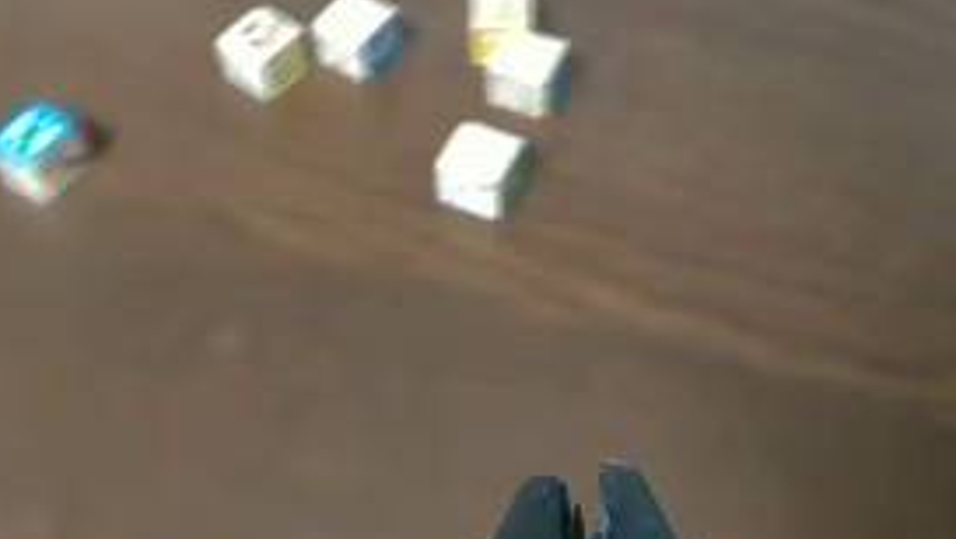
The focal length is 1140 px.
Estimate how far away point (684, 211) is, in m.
0.544
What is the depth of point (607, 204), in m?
0.547
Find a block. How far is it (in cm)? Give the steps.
Position in the image: (264, 43)
Endpoints: (234, 84), (296, 22)
Size in the image = sqrt((296 - 234)^2 + (84 - 22)^2) = 88 px
True size ≈ 4.4 cm
Distance from the camera = focal length * true size / size in the image = 1140 * 4.4 / 88 = 57.0 cm
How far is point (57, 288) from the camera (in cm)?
51.6
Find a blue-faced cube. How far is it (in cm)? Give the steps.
Position in the image: (36, 148)
Endpoints: (5, 183), (72, 116)
Size in the image = sqrt((72 - 5)^2 + (183 - 116)^2) = 95 px
True size ≈ 4.4 cm
Distance from the camera = focal length * true size / size in the image = 1140 * 4.4 / 95 = 52.8 cm
